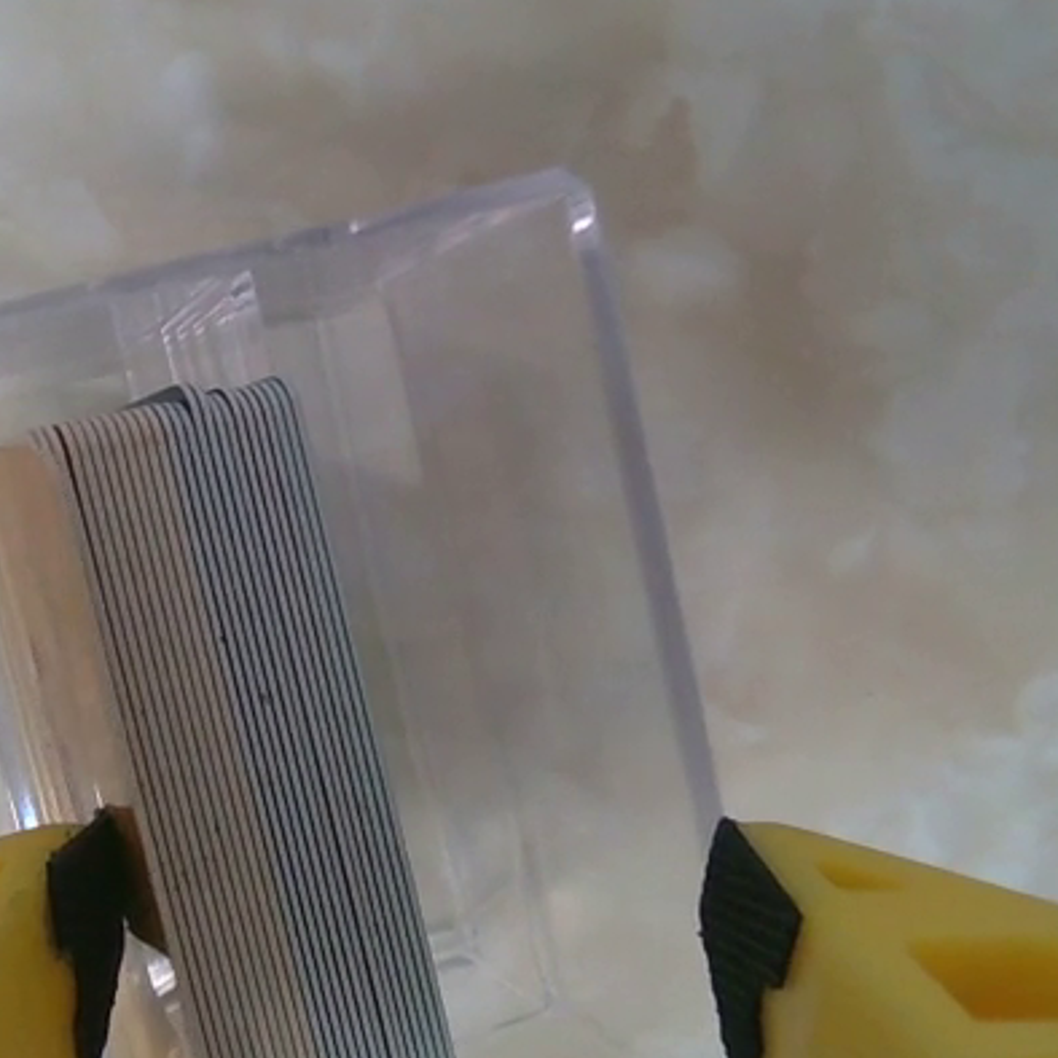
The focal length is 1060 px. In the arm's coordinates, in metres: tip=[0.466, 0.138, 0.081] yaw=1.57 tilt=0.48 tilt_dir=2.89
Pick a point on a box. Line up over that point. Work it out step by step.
Box: at (487, 412)
Spot straight below the gripper: (407, 860)
Offset right in the picture ≈ 0.021 m
Offset up in the picture ≈ 0.046 m
Picture right, in the arm's axes = (cos(yaw), sin(yaw)) = (cos(1.57), sin(1.57)) = (0.001, 1.000)
Picture up, in the arm's axes = (-sin(yaw), cos(yaw)) = (-1.000, 0.001)
Move = offset right * picture right + offset up * picture up = 0.021 * (0.001, 1.000) + 0.046 * (-1.000, 0.001) = (-0.046, 0.021) m
New position = tip + move = (0.466, 0.138) + (-0.046, 0.021) = (0.420, 0.159) m
Distance to move = sqrt((-0.046)^2 + 0.021^2) = 0.051 m
Lined up to begin with (within 0.02 m)? 0.051 >= 0.02, so no
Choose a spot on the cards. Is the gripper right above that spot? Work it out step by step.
Cards: at (259, 707)
Spot straight below the gripper: (407, 860)
Offset right in the picture ≈ -0.013 m
Offset up in the picture ≈ 0.015 m
Picture right, in the arm's axes = (cos(yaw), sin(yaw)) = (cos(1.57), sin(1.57)) = (0.001, 1.000)
Picture up, in the arm's axes = (-sin(yaw), cos(yaw)) = (-1.000, 0.001)
Move = offset right * picture right + offset up * picture up = -0.013 * (0.001, 1.000) + 0.015 * (-1.000, 0.001) = (-0.015, -0.013) m
New position = tip + move = (0.466, 0.138) + (-0.015, -0.013) = (0.451, 0.125) m
Distance to move = sqrt((-0.015)^2 + (-0.013)^2) = 0.01985 m
Lined up (within 0.02 m)? 0.01985 < 0.02, so yes
